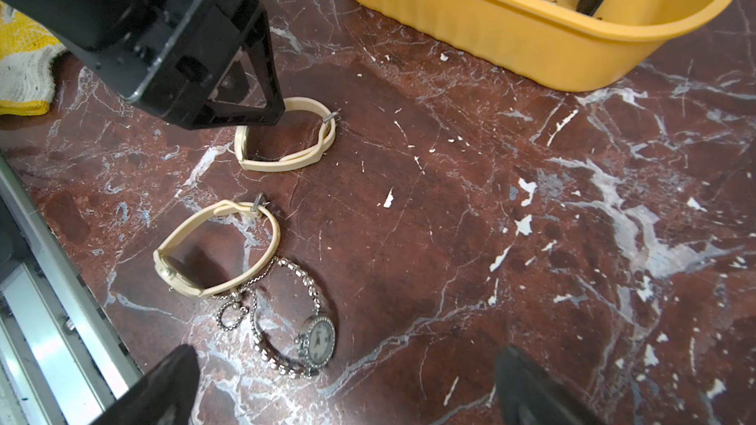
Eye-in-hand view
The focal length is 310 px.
which is closer to the gripper fingertips, the yellow storage box near 517,24 or the cream-strapped watch near 309,156?
Answer: the cream-strapped watch
Euclidean distance to the gripper's fingertips: which is larger, that of the beige watch near 179,281 or that of the yellow glove near 21,49? Name the object.
Answer: the yellow glove
